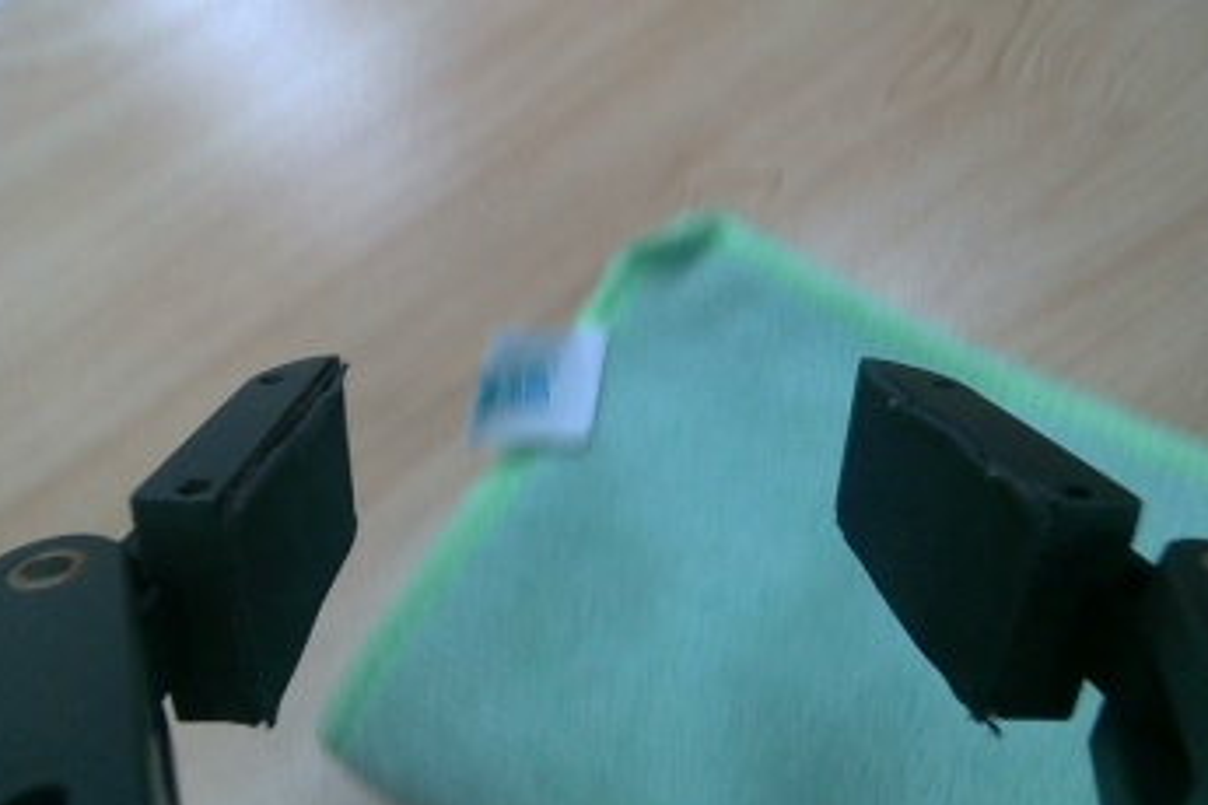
Query: teleop here, will the small white tag near x=540, y=365 fit between the pads at 2 inches open?
Result: yes
Query: Tell me the distance from the viewpoint to the green cloth near x=646, y=673.
Result: It's roughly 5.4 inches from the lens.
